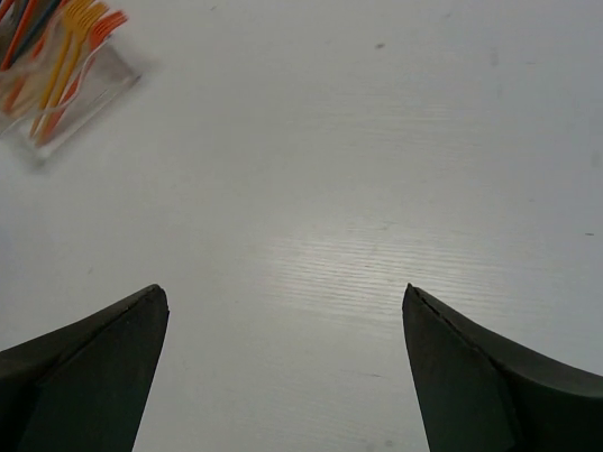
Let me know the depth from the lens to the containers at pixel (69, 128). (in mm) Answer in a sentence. Relative to the camera, the containers at pixel (69, 128) sits at a depth of 515 millimeters.
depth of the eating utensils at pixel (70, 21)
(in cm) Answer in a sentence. In this image, the depth of the eating utensils at pixel (70, 21) is roughly 48.3 centimeters.
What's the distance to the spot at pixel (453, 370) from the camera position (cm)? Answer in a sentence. The estimated depth of the spot at pixel (453, 370) from the camera is 10.0 centimeters.
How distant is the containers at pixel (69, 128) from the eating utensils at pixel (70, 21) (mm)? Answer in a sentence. The eating utensils at pixel (70, 21) and the containers at pixel (69, 128) are 114 millimeters apart.
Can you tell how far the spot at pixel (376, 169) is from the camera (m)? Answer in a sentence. The range from the camera to the spot at pixel (376, 169) is 0.417 meters.
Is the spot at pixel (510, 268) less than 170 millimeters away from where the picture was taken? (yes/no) No
